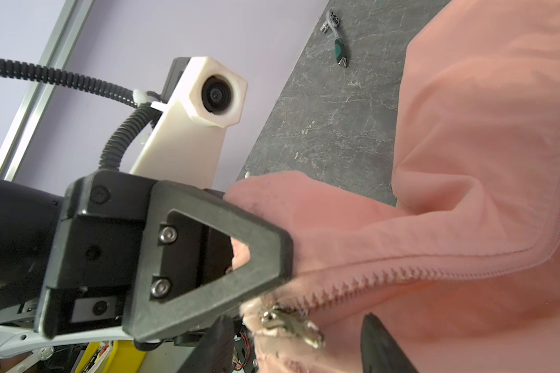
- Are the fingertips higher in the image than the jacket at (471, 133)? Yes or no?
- No
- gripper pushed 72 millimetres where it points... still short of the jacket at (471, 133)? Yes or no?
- Yes
